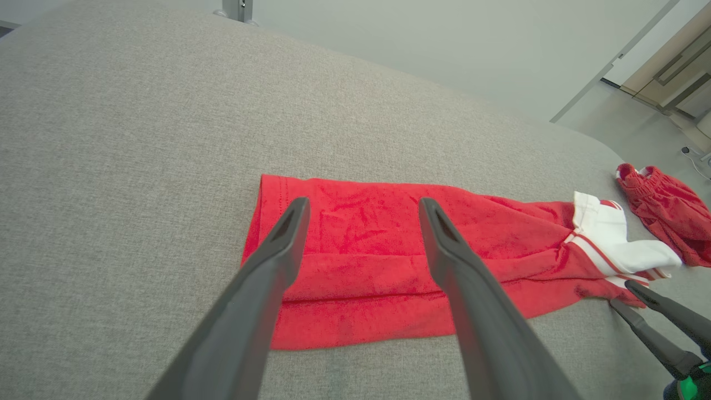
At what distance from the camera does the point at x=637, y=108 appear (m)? Approx. 2.573 meters.
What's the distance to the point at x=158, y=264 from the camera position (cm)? Approx. 16.8 centimeters.
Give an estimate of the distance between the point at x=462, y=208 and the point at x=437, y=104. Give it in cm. Approx. 21.4 centimeters.
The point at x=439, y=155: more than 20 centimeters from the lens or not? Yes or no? Yes.
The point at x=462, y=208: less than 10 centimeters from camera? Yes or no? No.
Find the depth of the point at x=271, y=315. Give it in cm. Approx. 7.1 centimeters.
